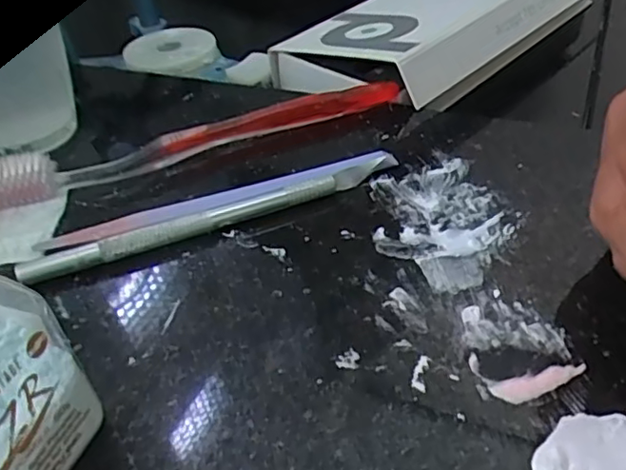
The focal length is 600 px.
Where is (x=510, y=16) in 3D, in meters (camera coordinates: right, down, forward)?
(0.103, -0.114, 0.316)

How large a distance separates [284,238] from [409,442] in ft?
0.286

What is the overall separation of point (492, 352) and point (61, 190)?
0.175 m

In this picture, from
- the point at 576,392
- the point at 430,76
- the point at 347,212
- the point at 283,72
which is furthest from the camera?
the point at 283,72

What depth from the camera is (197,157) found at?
25.9 cm

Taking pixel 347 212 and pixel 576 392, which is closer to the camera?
pixel 576 392

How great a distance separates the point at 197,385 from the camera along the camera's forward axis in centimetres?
17.1

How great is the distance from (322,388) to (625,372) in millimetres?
82

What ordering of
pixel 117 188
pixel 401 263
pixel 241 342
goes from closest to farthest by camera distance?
pixel 241 342
pixel 401 263
pixel 117 188

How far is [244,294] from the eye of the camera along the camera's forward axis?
0.644 feet

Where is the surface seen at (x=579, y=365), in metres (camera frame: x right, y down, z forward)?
(0.073, 0.036, 0.165)

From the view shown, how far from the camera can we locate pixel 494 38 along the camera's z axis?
1.006 feet

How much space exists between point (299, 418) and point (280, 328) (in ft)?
0.104

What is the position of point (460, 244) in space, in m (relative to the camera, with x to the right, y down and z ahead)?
(0.050, 0.003, 0.204)

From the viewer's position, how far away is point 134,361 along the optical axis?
0.179 metres

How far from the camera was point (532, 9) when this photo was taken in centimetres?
32.7

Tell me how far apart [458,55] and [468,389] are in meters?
0.181

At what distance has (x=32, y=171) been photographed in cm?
23.7

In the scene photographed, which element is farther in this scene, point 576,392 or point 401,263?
point 401,263

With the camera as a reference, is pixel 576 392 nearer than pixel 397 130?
Yes

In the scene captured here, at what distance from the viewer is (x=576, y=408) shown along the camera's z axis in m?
0.156

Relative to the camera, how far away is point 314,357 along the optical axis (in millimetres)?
174

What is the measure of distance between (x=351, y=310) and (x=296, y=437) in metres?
0.046
